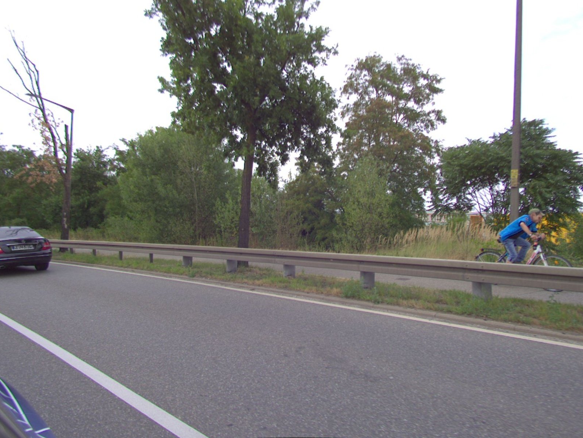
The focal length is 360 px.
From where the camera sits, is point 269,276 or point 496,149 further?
point 496,149

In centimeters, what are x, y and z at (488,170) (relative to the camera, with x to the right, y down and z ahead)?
(735, -177, 1339)

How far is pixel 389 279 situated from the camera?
6.23m

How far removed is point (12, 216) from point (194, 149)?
3720cm

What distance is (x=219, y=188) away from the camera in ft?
68.9

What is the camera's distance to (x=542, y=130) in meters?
13.6

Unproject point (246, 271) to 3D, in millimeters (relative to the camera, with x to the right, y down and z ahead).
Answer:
(-1242, 1392, 9990)

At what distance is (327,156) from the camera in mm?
9942

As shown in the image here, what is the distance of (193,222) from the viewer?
23356 millimetres

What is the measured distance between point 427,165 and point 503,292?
633 inches

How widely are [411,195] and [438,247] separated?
41.1ft

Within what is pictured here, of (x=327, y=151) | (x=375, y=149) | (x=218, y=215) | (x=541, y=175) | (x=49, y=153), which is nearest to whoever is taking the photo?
(x=327, y=151)

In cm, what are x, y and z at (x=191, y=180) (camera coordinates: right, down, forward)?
(-597, -224, 2188)

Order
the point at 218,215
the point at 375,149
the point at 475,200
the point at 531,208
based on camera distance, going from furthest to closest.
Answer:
the point at 218,215 → the point at 375,149 → the point at 475,200 → the point at 531,208

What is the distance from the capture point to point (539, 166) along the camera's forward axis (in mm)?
12966

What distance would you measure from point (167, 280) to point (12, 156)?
50306 millimetres

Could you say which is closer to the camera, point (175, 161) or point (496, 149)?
point (496, 149)

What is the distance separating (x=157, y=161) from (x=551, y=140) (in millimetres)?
18370

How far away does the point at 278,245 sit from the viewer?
17841 mm

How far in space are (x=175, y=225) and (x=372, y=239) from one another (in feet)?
34.5

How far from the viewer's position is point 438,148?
25429 mm

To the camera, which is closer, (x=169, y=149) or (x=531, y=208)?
(x=531, y=208)

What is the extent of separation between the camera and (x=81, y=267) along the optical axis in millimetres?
13862
